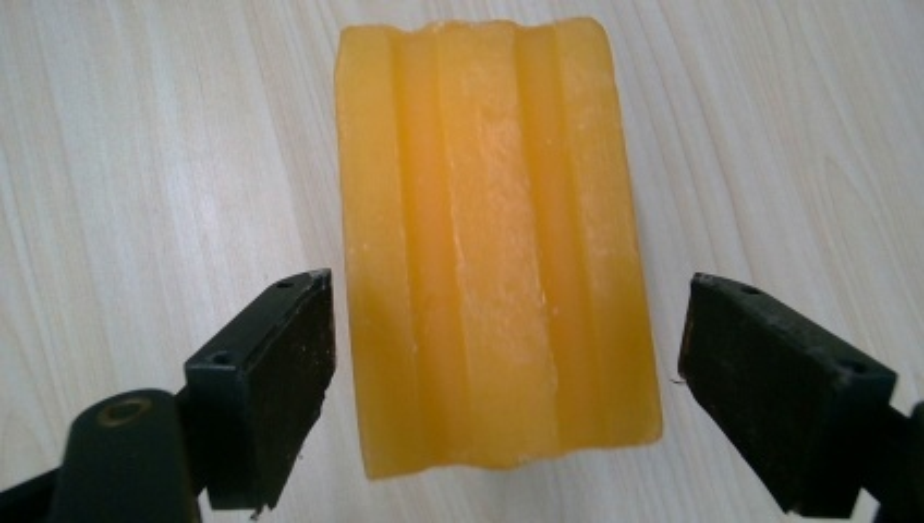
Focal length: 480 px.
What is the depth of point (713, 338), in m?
0.09
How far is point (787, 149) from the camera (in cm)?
21.2
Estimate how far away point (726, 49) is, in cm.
21.5
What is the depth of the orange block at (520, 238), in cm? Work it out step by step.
Physical size ≈ 6.8 cm
Endpoints: (347, 254), (636, 228)
Size in pixels = sqrt((636 - 347)^2 + (254 - 228)^2) = 290 px
Distance from the camera = focal length * physical size / size in pixels = 480 * 6.8 / 290 = 11.3 cm
